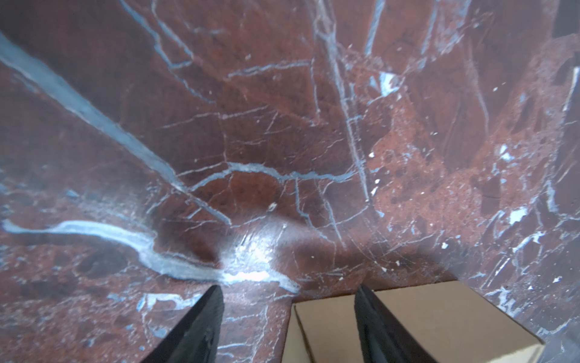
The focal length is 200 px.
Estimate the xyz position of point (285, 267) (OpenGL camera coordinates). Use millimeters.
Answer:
(-2, -46, -114)

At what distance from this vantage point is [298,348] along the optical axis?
111 mm

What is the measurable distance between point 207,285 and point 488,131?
0.617 feet

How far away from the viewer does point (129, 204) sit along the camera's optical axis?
8.2 cm

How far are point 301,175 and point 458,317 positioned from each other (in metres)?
0.138

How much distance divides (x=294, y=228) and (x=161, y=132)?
73 millimetres

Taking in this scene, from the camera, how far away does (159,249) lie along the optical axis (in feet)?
0.298

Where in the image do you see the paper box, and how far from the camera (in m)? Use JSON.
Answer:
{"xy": [326, 327], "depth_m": 0.111}

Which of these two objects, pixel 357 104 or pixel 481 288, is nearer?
pixel 357 104

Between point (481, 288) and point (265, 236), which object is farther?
point (481, 288)

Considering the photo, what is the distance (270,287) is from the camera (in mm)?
115

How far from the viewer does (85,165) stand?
0.074m

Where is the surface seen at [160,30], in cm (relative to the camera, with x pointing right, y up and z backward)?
(-4.4, 4.7, -6.9)

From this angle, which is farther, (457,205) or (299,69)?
(457,205)

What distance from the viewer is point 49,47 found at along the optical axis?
6.3 centimetres

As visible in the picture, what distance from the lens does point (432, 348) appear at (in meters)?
0.110

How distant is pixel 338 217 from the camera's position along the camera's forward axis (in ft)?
0.376

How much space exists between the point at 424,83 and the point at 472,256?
0.479 feet
